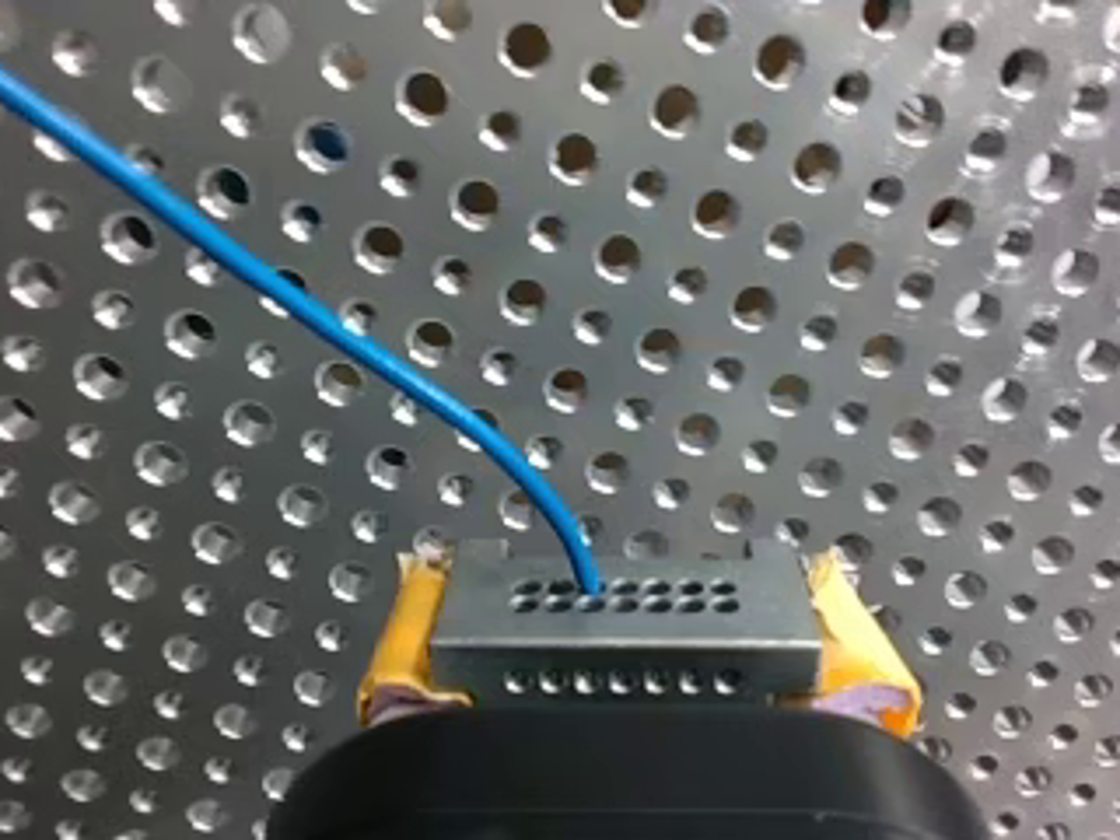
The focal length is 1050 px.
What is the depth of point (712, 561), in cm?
12.0
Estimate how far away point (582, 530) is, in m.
0.227
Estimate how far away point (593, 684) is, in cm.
10.9
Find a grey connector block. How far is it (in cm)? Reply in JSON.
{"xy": [694, 635], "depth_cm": 10.7}
